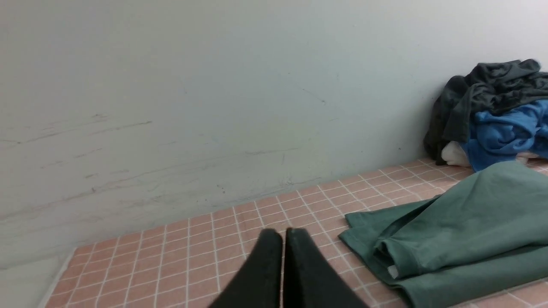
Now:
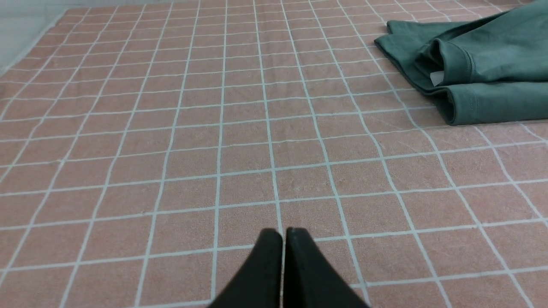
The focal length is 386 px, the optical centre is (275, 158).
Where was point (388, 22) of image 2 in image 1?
[346, 215]
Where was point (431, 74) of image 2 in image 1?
[389, 268]
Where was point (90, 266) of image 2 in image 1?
out of view
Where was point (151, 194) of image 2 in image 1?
out of view
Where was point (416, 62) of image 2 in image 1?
[375, 256]
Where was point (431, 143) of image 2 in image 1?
out of view
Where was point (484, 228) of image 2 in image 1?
out of view
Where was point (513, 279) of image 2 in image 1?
out of view
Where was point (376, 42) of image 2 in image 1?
[339, 237]
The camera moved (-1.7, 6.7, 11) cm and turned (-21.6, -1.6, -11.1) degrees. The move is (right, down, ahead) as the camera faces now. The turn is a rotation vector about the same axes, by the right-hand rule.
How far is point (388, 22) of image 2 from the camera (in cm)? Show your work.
Same point in image 1: (346, 215)
Lens distortion: small
Without the rotation = (346, 215) rotated by (21.6, 1.6, 11.1) degrees = (360, 82)
Parallax in y = 82 - 22 = 60 px
Pixels from centre = 82 - 158 = -76 px
Depth = (focal length · move down - pixels from centre · move ahead) / parallax = (386 · 6.7 - (-76) · 11) / 60 = (2586.2 - (-836)) / 60 = 3422.2 / 60 = 57.0 cm
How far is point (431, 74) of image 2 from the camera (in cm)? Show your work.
Same point in image 1: (389, 268)
Lens distortion: small
Without the rotation = (389, 268) rotated by (21.6, 1.6, 11.1) degrees = (387, 141)
Parallax in y = 141 - 74 = 67 px
Pixels from centre = 141 - 158 = -17 px
Depth = (focal length · move down - pixels from centre · move ahead) / parallax = (386 · 6.7 - (-17) · 11) / 67 = (2586.2 - (-187)) / 67 = 2773.2 / 67 = 41.4 cm
